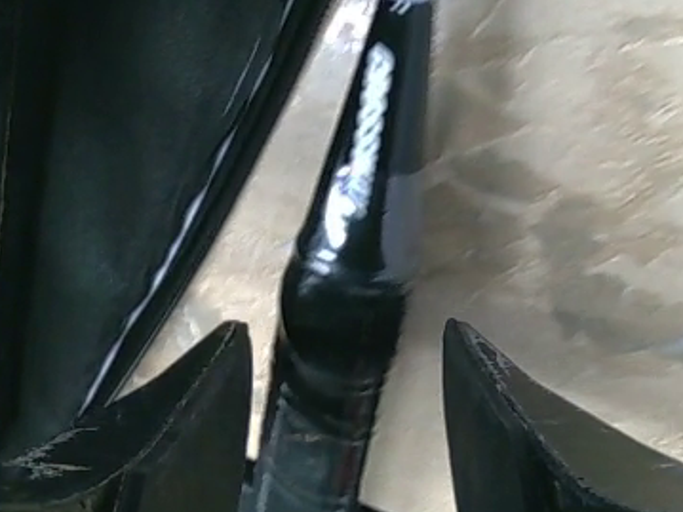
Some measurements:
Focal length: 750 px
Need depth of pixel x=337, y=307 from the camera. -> approx. 14 centimeters
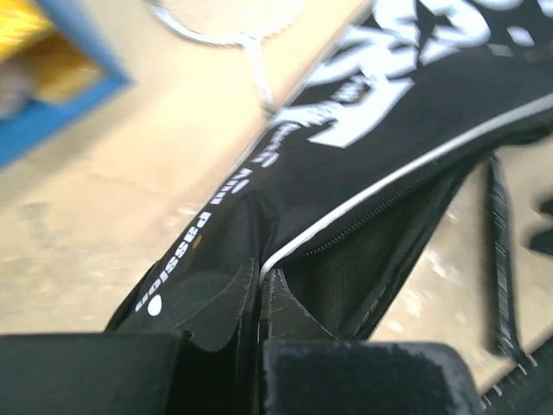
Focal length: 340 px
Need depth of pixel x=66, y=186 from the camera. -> approx. 37 centimeters
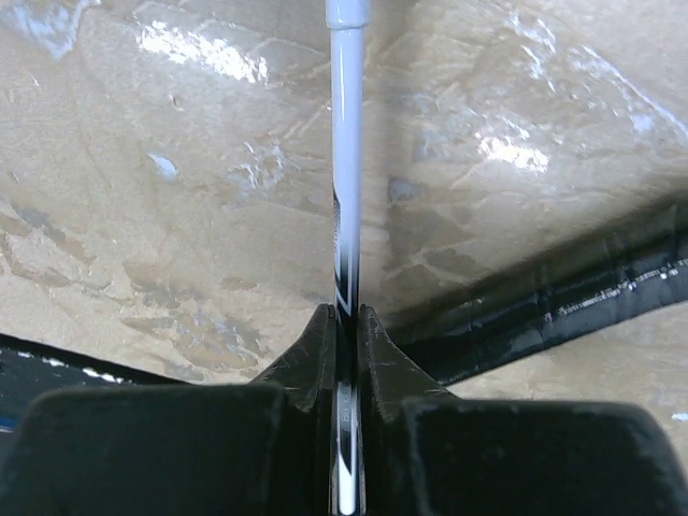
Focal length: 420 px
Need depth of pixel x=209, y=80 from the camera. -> approx. 12 centimeters
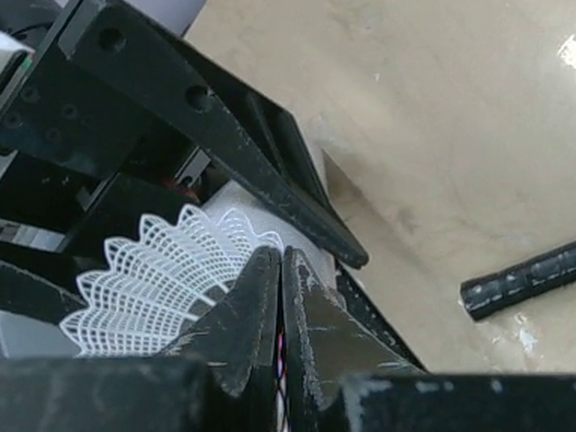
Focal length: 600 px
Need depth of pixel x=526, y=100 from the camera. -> approx. 43 centimeters
